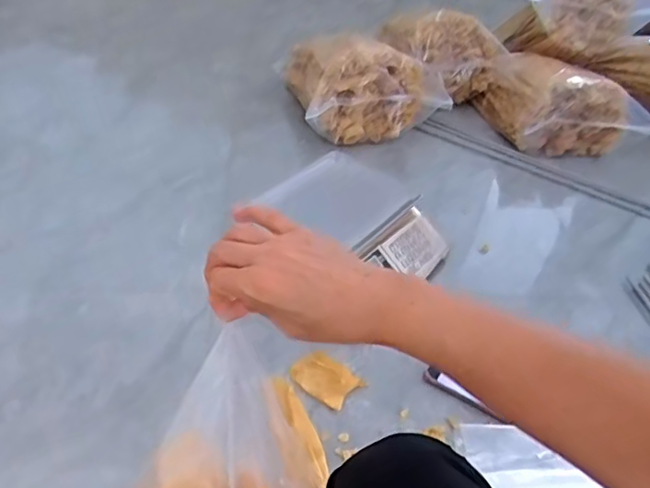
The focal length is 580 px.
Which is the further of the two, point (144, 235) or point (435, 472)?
point (144, 235)

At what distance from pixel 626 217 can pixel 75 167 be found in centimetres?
127.1

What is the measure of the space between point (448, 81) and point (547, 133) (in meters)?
0.362

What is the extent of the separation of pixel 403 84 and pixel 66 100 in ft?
2.870

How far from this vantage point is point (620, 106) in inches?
60.84

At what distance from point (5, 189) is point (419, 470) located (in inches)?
43.76

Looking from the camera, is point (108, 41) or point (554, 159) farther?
point (108, 41)

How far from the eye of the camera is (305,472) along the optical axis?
839mm

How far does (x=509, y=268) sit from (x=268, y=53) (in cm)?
113.3

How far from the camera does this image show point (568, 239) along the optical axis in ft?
4.200

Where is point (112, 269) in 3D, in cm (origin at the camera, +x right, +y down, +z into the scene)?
(-40.1, 4.8, 108.8)

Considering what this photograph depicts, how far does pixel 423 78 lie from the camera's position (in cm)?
146.1

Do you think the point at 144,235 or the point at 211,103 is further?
the point at 211,103

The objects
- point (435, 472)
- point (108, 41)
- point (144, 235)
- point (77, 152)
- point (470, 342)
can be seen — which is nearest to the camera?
point (470, 342)

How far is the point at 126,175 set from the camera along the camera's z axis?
1270 millimetres

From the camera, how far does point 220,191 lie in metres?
1.234

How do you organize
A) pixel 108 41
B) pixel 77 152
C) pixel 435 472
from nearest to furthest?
pixel 435 472 → pixel 77 152 → pixel 108 41

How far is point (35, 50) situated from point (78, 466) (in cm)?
176.9

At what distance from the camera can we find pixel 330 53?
143.4cm

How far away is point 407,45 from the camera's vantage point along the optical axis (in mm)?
1684

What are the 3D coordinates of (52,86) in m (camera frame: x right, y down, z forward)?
(-0.762, -0.440, 1.605)

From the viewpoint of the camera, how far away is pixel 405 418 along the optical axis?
92.1 centimetres

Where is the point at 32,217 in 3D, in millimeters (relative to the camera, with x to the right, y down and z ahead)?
(-584, -52, 1150)
